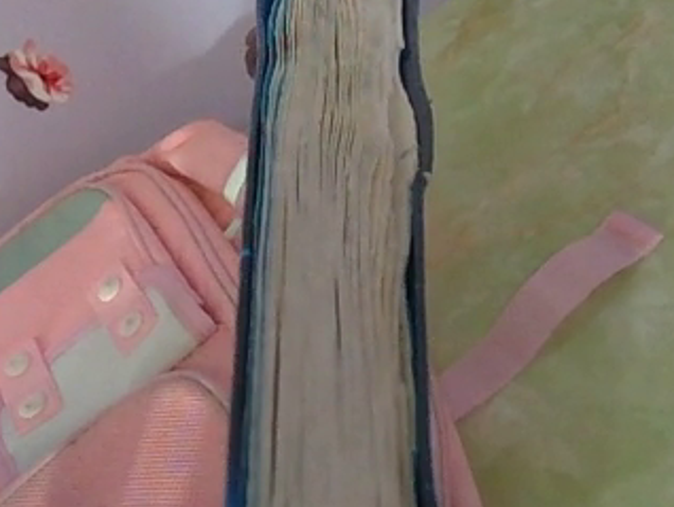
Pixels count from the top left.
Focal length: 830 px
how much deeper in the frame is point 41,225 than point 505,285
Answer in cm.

7.8

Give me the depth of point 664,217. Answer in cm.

37.0

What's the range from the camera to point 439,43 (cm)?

51.4

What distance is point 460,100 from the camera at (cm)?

47.5

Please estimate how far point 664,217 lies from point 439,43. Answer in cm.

19.9

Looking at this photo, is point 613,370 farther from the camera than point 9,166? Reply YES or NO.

NO

